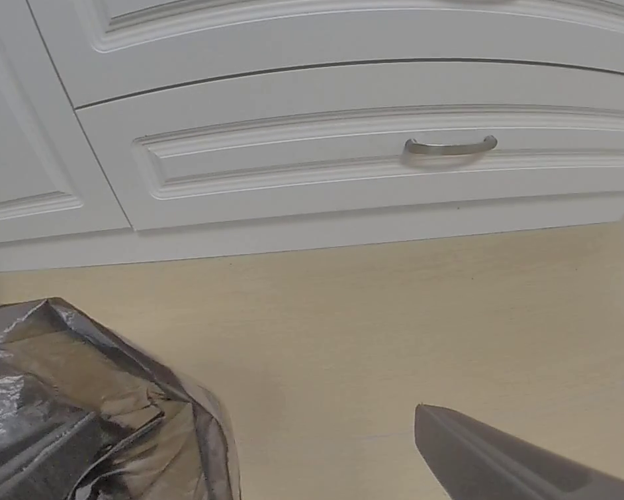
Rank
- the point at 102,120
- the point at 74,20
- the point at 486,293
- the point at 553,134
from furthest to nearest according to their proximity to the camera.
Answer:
the point at 486,293
the point at 553,134
the point at 102,120
the point at 74,20

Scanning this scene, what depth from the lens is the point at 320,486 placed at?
29.3cm

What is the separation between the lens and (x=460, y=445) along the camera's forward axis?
78 millimetres

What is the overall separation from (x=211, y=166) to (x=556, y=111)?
1.326ft

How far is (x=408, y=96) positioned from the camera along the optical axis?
12.83 inches

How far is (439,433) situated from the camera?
87 mm

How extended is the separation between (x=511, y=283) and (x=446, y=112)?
24.7cm

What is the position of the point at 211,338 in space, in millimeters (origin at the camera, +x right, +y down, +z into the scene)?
(-121, 110, 402)

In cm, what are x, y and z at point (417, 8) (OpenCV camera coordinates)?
(9.9, -20.7, 26.1)

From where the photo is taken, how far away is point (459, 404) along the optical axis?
341mm

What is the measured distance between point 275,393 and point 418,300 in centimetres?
21.0

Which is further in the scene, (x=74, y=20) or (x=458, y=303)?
(x=458, y=303)

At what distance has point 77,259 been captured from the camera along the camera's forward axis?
46.0cm

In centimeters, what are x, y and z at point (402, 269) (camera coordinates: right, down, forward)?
(12.3, 2.6, 46.6)

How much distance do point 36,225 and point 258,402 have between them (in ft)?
1.293

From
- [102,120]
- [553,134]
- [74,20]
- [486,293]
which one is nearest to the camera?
[74,20]

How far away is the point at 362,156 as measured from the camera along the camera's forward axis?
14.70 inches

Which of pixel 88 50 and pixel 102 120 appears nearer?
pixel 88 50

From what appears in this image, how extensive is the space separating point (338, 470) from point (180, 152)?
1.197 feet

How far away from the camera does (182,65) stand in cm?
27.6

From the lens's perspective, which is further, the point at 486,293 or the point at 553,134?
the point at 486,293

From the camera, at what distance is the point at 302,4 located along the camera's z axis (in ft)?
0.825

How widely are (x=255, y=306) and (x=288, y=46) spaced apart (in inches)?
11.89
